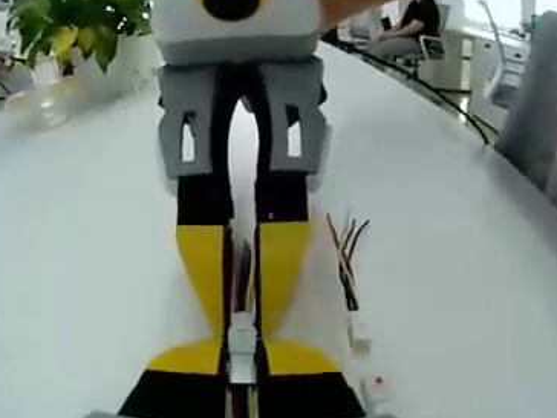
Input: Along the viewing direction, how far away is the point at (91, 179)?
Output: 11.0in.
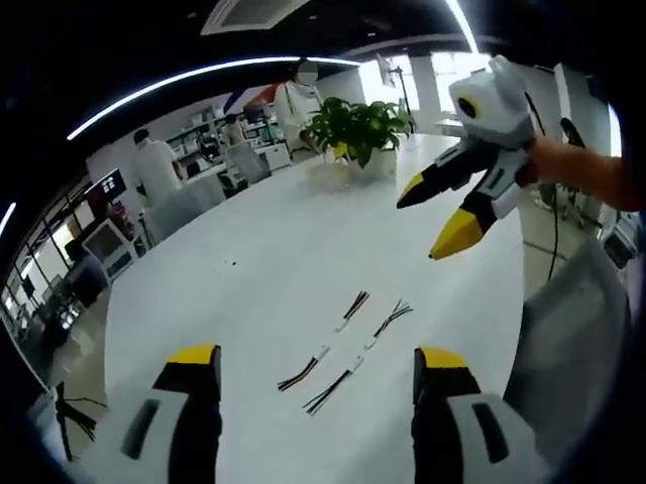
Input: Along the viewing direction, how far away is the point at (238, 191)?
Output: 103.7in.
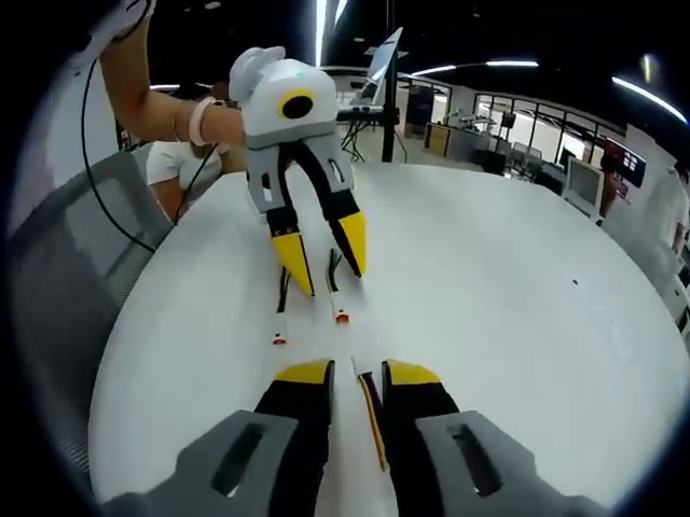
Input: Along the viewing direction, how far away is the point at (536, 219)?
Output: 14.7in.
